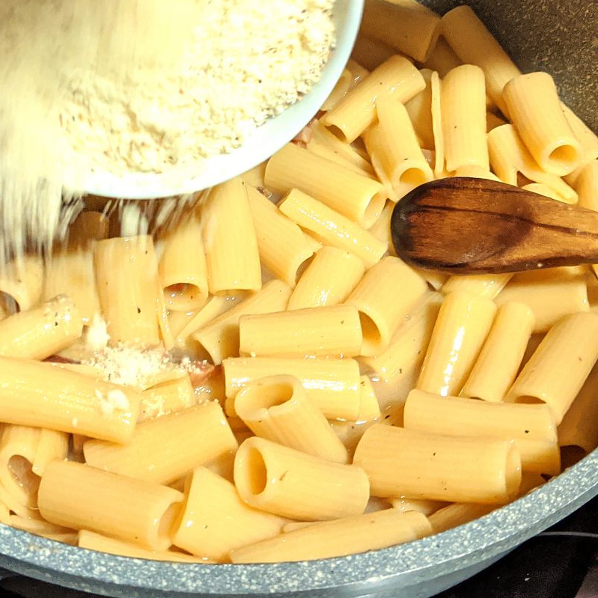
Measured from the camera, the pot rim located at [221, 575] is 32.8 cm away.
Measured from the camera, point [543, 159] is 46.7 cm away.
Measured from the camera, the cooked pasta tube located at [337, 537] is 37.4 cm away.
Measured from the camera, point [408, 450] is 39.2 cm away.
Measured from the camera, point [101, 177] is 39.6 cm away.
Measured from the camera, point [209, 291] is 44.0 cm away.
